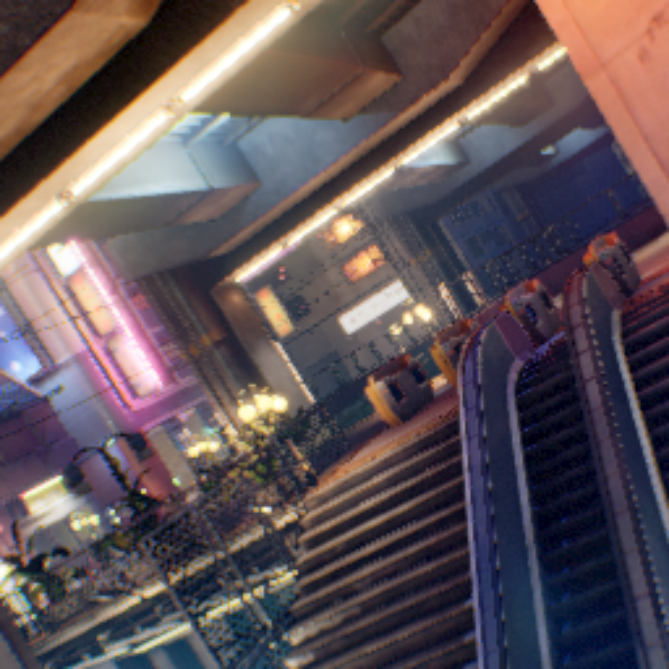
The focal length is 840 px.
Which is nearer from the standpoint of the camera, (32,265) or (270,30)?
(270,30)

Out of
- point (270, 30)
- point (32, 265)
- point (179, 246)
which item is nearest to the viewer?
point (270, 30)

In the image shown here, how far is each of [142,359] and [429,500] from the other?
31.4 meters

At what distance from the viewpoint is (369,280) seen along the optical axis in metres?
62.3

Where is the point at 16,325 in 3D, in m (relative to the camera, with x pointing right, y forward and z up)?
(-14.52, 41.93, 0.39)

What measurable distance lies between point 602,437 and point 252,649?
21.0ft

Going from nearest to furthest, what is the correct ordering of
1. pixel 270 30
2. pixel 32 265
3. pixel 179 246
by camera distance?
pixel 270 30 → pixel 179 246 → pixel 32 265

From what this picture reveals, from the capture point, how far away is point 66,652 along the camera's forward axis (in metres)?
20.1

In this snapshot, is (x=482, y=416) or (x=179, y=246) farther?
(x=179, y=246)

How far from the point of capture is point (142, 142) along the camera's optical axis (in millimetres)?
13319

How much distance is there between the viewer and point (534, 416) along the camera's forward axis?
1307 cm

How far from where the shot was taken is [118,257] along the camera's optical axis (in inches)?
1120

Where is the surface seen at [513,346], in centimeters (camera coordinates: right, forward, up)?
(330, 1476, -22)

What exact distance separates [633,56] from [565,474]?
6557 millimetres

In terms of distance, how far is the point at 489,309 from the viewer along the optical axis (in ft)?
83.0

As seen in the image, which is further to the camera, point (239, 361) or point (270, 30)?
point (239, 361)

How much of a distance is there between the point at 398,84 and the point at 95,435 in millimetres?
26345

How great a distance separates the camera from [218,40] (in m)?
11.3

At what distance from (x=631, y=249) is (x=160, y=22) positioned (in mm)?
19203

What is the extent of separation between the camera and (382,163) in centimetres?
2527

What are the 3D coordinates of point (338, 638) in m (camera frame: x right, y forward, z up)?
(0.14, 12.59, -4.57)

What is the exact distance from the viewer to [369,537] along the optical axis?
44.8 feet

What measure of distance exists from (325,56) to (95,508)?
25729 millimetres
